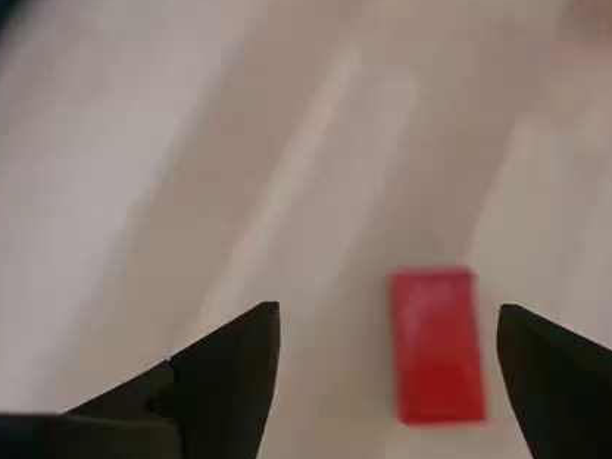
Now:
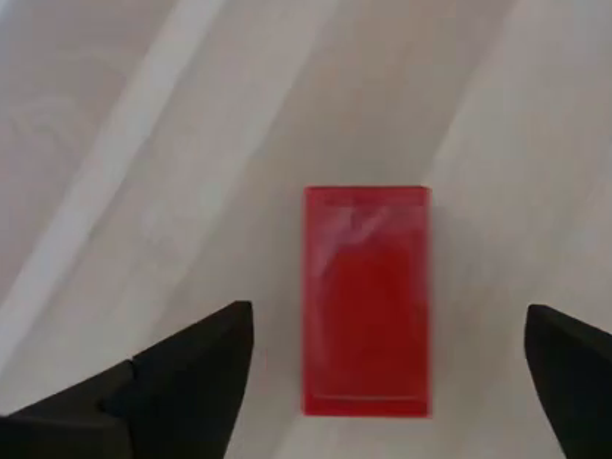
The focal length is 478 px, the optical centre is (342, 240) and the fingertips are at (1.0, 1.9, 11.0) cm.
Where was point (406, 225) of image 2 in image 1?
[458, 299]
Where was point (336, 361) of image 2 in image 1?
[420, 388]
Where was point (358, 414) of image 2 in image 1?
[439, 423]
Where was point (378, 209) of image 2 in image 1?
[439, 289]
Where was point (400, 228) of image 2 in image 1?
[455, 301]
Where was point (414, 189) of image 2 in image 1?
[461, 275]
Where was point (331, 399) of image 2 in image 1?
[420, 414]
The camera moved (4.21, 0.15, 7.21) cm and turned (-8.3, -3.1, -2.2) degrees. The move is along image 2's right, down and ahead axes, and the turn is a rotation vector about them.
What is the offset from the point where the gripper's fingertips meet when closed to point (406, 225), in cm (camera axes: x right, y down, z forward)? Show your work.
Match in image 1: (458, 299)
Lens distortion: small
Corrected for the turn = (458, 299) rotated by (8.3, 3.1, 2.2) degrees = (484, 235)
Disparity in x = 484 - 406 = 78 px
Pixels from centre = 484 - 342 = 142 px
Depth = (focal length * move right - pixels from centre * move ahead) / disparity = (478 * 4.21 - 142 * 7.21) / 78 = (2012.38 - 1023.82) / 78 = 988.56 / 78 = 12.7 cm
Right of the camera = (x - centre x) * depth / focal length = (406 - 342) * 12.7 / 478 = 1.7 cm
Down from the camera = (y - centre y) * depth / focal length = (225 - 240) * 12.7 / 478 = -0.4 cm
Offset = (right, down, depth) - fingertips = (1.7, -0.4, 12.7) - (1.0, 1.9, 11.0) = (0.7, -2.3, 1.7) cm
Between the fingers? no
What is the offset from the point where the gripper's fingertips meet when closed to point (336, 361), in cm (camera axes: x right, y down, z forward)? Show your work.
Match in image 1: (420, 388)
Lens distortion: small
Corrected for the turn = (420, 388) rotated by (8.3, 3.1, 2.2) degrees = (439, 319)
Disparity in x = 439 - 336 = 103 px
Pixels from centre = 439 - 342 = 97 px
Depth = (focal length * move right - pixels from centre * move ahead) / disparity = (478 * 4.21 - 97 * 7.21) / 103 = (2012.38 - 699.37) / 103 = 1313.01 / 103 = 12.7 cm
Right of the camera = (x - centre x) * depth / focal length = (336 - 342) * 12.7 / 478 = -0.2 cm
Down from the camera = (y - centre y) * depth / focal length = (361 - 240) * 12.7 / 478 = 3.2 cm
Offset = (right, down, depth) - fingertips = (-0.2, 3.2, 12.7) - (1.0, 1.9, 11.0) = (-1.2, 1.3, 1.7) cm
Between the fingers? no
